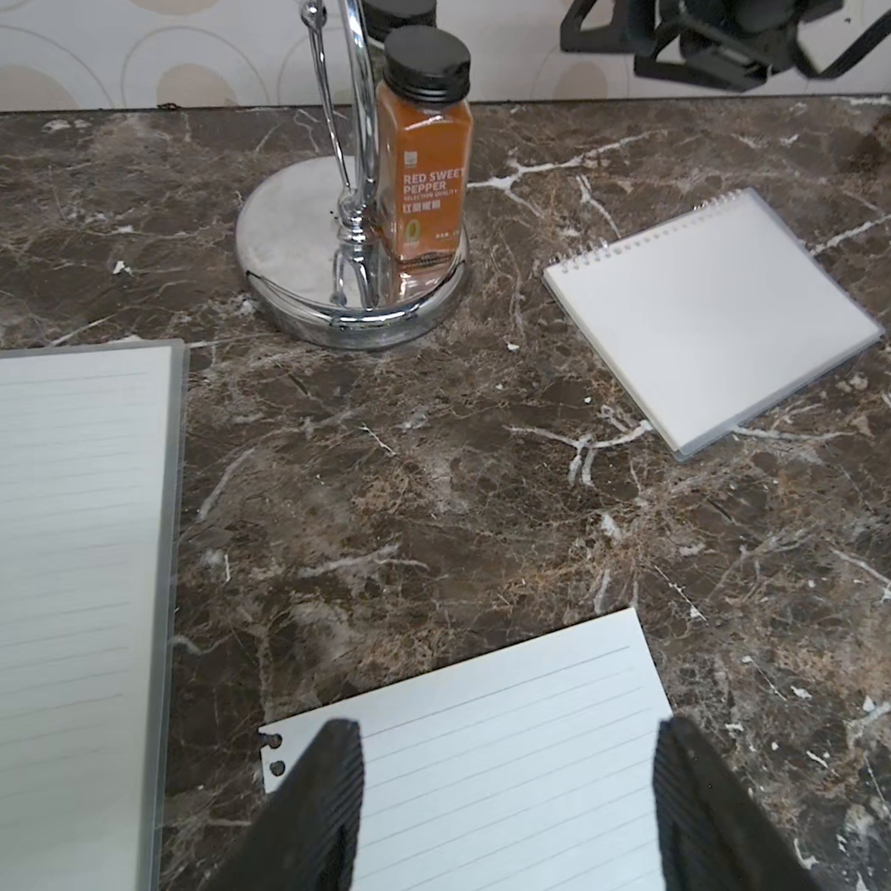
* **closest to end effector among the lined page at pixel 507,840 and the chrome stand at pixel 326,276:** lined page
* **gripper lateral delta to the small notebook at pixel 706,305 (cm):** right 14.2
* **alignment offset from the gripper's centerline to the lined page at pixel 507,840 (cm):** right 0.1; down 15.5
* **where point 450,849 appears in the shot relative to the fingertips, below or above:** below
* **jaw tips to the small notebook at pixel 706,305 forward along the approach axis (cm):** 33.3
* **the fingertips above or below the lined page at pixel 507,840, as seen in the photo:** above
